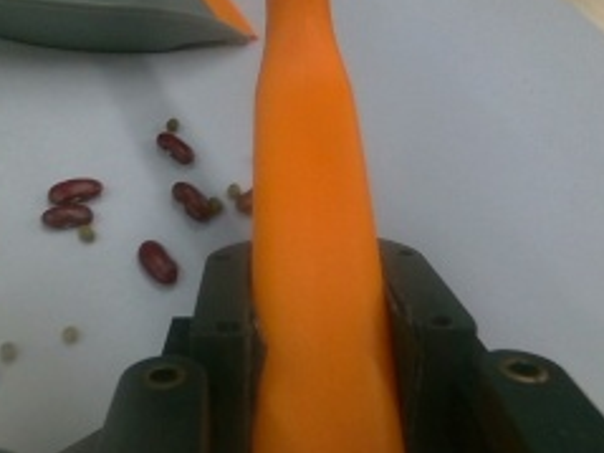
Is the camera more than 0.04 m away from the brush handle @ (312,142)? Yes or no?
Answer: Yes.
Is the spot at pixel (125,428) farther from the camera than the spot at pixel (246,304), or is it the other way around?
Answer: The spot at pixel (246,304).
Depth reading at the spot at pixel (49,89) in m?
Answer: Around 0.198 m.
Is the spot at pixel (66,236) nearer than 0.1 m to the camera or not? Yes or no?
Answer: No.
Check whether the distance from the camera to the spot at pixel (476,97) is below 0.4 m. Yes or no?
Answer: Yes.
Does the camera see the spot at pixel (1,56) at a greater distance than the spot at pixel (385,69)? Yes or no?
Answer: No.
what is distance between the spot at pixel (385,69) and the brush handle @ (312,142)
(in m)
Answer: Around 0.169 m.
